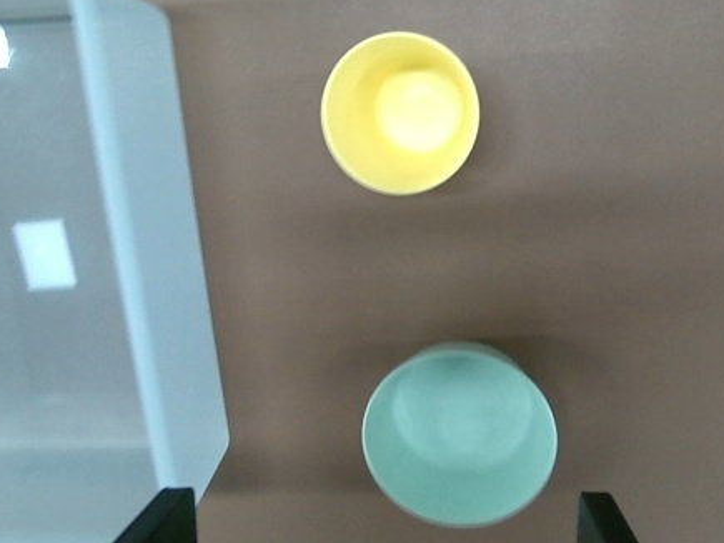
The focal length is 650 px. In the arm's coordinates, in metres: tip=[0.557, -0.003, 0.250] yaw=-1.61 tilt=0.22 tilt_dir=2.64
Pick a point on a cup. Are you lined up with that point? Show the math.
Cup: at (461, 440)
Going straight down, the gripper lands at: (454, 240)
Offset right in the picture ~ 0.004 m
Offset up in the picture ~ -0.143 m
Picture right, in the arm's axes = (cos(yaw), sin(yaw)) = (cos(-1.61), sin(-1.61)) = (-0.039, -0.999)
Picture up, in the arm's axes = (-sin(yaw), cos(yaw)) = (0.999, -0.039)
Move = offset right * picture right + offset up * picture up = 0.004 * (-0.039, -0.999) + (-0.143) * (0.999, -0.039) = (-0.143, 0.002) m
Goal = tip + move = (0.557, -0.003) + (-0.143, 0.002) = (0.414, -0.001) m
Length of the move = sqrt((-0.143)**2 + 0.002**2) = 0.143 m
Lined up (within 0.02 m)? 0.143 >= 0.02, so no
